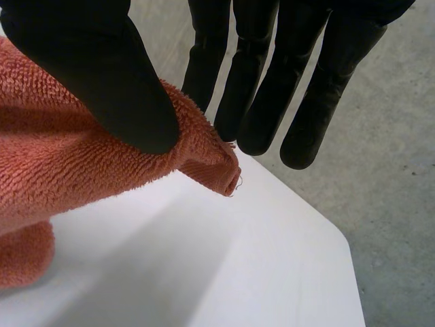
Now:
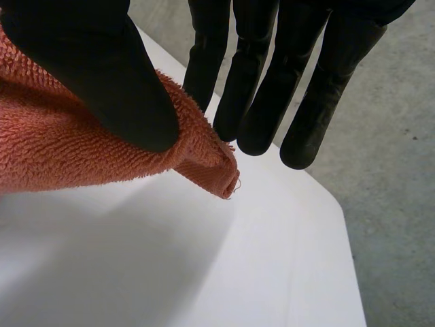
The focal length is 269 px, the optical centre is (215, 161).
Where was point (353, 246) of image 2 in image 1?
[361, 278]
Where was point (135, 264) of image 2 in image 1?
[161, 314]
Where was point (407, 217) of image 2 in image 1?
[413, 249]
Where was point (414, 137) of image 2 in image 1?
[413, 173]
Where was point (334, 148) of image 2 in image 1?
[337, 183]
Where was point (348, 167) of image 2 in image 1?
[351, 201]
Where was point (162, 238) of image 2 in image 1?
[182, 288]
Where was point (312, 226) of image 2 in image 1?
[318, 263]
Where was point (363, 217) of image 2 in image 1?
[370, 249]
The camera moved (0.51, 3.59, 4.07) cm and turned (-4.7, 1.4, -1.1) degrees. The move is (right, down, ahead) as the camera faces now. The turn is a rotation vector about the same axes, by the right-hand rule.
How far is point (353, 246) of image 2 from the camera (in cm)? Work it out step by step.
Same point in image 1: (361, 278)
Lens distortion: small
Without the rotation = (361, 278) rotated by (4.7, -1.4, 1.1) degrees = (346, 254)
Parallax in y = 254 - 246 = 8 px, too small to triangulate
Depth by eye ~ 68.0 cm
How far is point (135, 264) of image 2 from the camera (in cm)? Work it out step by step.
Same point in image 1: (161, 314)
Lens distortion: small
Without the rotation = (161, 314) rotated by (4.7, -1.4, 1.1) degrees = (154, 286)
Parallax in y = 286 - 264 = 22 px
Pixels from centre = 286 - 161 = 125 px
Depth = (focal length * move down - pixels from centre * move ahead) / parallax = (269 * 3.59 - 125 * 4.07) / 22 = (965.71 - 508.75) / 22 = 456.96 / 22 = 20.8 cm
